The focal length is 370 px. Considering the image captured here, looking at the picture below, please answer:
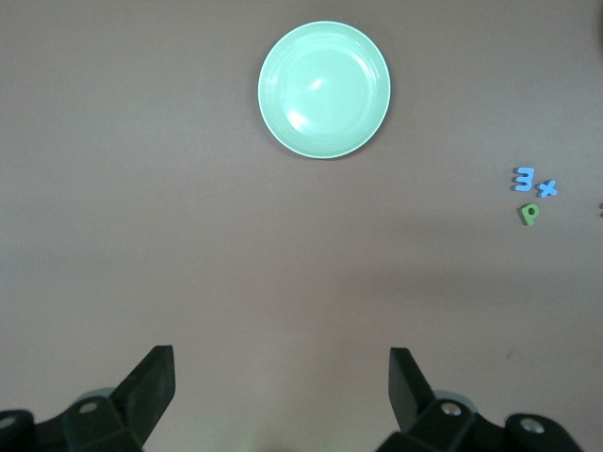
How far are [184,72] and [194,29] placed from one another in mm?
66

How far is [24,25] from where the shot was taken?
1.921 feet

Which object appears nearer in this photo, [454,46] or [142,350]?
[454,46]

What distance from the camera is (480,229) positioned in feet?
1.939

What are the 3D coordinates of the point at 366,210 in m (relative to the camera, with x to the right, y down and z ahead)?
(0.102, -0.032, 0.597)

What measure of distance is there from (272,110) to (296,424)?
1.809 feet

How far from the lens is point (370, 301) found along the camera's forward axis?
62.1cm

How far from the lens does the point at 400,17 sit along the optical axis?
21.62 inches

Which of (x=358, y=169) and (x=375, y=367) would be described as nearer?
(x=358, y=169)

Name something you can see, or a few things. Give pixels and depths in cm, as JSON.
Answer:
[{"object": "green plate", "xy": [325, 89], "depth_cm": 56.7}]

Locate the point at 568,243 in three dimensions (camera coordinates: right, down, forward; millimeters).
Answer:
(428, 22, 586)

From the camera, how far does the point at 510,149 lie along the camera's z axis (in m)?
0.569

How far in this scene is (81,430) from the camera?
9.3 centimetres

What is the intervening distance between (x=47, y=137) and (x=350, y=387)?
2.217 ft

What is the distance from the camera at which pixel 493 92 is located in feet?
1.829

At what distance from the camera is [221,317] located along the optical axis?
64.2cm

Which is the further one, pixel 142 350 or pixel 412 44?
pixel 142 350

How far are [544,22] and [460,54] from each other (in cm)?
12.6
